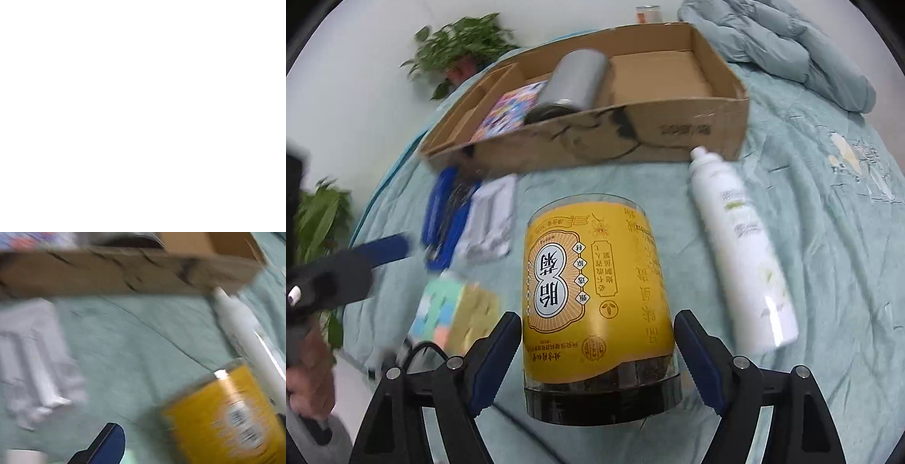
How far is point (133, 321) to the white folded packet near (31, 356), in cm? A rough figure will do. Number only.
11
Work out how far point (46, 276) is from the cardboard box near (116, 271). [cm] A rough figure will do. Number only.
7
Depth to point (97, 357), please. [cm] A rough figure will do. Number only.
23
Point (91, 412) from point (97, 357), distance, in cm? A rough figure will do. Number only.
5
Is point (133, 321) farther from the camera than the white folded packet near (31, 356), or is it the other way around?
point (133, 321)
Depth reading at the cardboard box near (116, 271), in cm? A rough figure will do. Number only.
23
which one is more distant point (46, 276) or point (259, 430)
point (46, 276)
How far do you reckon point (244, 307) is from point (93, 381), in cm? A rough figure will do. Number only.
20
